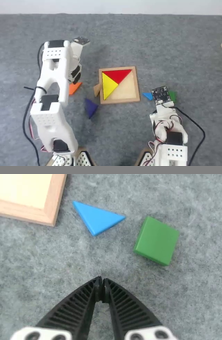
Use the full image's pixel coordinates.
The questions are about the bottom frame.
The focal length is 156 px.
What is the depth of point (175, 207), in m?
0.16
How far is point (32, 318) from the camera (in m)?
0.12
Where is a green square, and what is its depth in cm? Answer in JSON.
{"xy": [157, 240], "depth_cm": 14.3}
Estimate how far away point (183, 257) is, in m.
0.16
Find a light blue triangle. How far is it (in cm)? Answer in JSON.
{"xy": [97, 220], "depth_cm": 13.5}
